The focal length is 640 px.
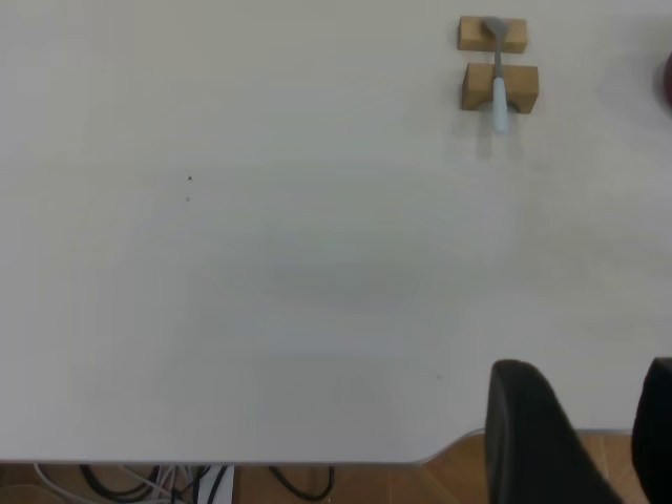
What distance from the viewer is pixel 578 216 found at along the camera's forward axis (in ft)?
1.74

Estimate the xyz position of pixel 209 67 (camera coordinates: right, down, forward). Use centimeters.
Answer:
(-12.3, -17.8, 59.7)

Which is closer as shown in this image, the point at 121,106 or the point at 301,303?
the point at 301,303

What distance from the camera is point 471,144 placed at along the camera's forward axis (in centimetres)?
56.1

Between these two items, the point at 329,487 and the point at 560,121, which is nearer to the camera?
the point at 560,121

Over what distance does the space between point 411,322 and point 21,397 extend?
0.29 meters

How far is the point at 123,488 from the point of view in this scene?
1.25m

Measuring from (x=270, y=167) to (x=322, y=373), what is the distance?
18.6 centimetres

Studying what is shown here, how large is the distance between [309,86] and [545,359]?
12.35 inches

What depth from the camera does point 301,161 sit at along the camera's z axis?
21.79 inches

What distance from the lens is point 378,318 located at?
49.3 centimetres

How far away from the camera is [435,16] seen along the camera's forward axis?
62.4cm

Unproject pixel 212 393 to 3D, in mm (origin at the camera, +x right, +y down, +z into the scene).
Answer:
(-95, 97, 468)

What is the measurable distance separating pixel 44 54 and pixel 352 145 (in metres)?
0.30

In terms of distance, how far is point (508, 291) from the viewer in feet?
1.65

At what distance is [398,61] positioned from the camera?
60.0cm

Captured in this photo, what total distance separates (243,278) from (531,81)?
0.979ft

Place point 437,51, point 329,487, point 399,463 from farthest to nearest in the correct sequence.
point 329,487
point 437,51
point 399,463

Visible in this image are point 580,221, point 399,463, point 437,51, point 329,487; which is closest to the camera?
point 399,463

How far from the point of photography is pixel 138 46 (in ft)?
2.00

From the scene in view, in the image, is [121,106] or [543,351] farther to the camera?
[121,106]

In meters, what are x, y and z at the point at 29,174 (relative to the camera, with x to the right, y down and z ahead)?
(-0.264, -0.072, 0.548)

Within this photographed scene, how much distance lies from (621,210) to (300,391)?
30.0 centimetres
